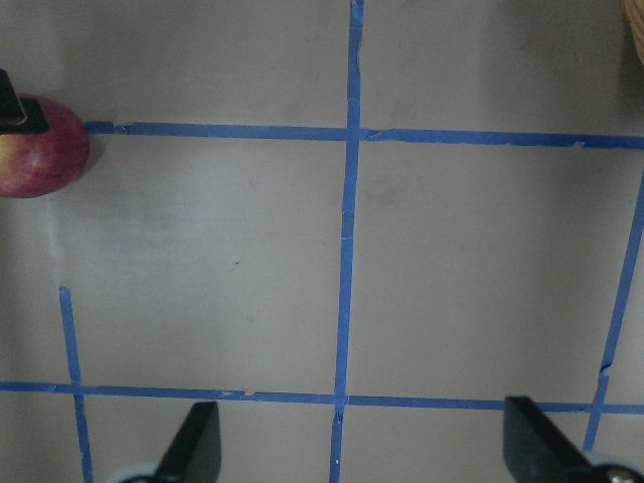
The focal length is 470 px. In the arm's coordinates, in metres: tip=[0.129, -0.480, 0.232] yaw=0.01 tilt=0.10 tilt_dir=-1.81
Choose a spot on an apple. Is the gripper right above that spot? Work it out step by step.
Apple: at (38, 163)
Where the gripper would land: (345, 250)
Error right in the image ≈ -0.210 m
Error up in the image ≈ 0.079 m
Image right, in the arm's axes = (cos(yaw), sin(yaw)) = (cos(0.01), sin(0.01)) = (1.000, 0.010)
Image up, in the arm's axes = (-sin(yaw), cos(yaw)) = (-0.010, 1.000)
Move = error right * image right + error up * image up = -0.210 * (1.000, 0.010) + 0.079 * (-0.010, 1.000) = (-0.211, 0.077) m
Target = tip + move = (0.129, -0.480) + (-0.211, 0.077) = (-0.082, -0.403) m
Length of the move = sqrt((-0.211)^2 + 0.077^2) = 0.225 m
Lined up (within 0.02 m)? 0.225 >= 0.02, so no
